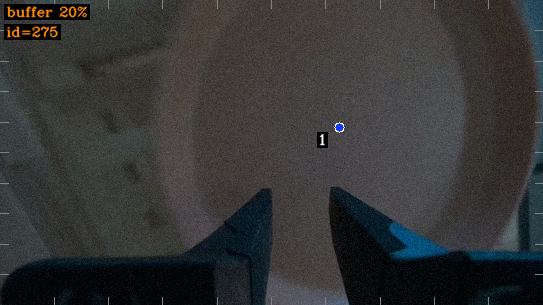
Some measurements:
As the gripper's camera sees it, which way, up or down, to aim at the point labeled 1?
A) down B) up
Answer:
B
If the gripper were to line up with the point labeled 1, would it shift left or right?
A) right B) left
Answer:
A
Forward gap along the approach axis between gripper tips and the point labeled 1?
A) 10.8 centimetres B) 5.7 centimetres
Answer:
B
